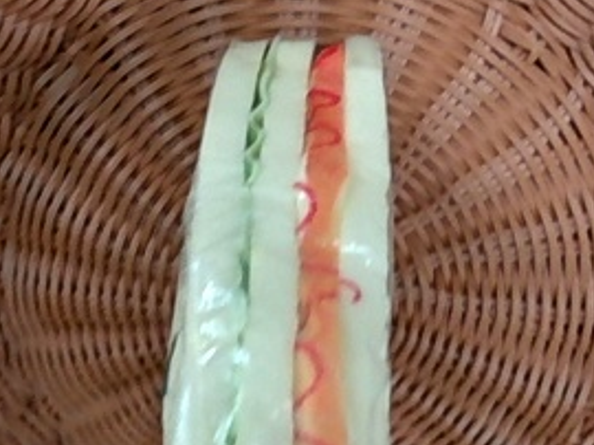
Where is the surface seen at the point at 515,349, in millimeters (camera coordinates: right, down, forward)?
(73, 43, 286)

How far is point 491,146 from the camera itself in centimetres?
27.1

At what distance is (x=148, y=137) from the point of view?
0.275 m

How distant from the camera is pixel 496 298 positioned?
28.2 cm

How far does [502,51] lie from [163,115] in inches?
4.20

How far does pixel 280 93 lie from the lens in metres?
0.238

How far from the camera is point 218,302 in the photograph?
20.0cm

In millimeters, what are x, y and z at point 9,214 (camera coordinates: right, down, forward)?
(-98, -3, 289)

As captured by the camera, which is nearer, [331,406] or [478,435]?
[331,406]

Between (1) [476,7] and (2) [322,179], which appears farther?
(1) [476,7]

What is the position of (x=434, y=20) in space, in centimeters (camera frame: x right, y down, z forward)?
(4.2, -6.1, 26.3)

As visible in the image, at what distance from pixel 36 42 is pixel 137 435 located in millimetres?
136

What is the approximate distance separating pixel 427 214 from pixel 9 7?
0.142 meters

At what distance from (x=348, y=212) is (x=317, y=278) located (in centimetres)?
2.0

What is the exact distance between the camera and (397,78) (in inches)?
10.47

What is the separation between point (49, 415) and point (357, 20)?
17.4cm

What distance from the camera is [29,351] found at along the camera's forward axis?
0.299m

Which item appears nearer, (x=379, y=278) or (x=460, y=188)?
(x=379, y=278)

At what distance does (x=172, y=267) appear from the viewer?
281 millimetres

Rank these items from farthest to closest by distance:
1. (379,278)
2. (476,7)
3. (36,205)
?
(36,205) > (476,7) > (379,278)

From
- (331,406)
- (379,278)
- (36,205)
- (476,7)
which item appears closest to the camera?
(331,406)

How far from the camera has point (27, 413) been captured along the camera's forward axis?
302 millimetres

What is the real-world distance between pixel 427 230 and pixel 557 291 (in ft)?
0.154
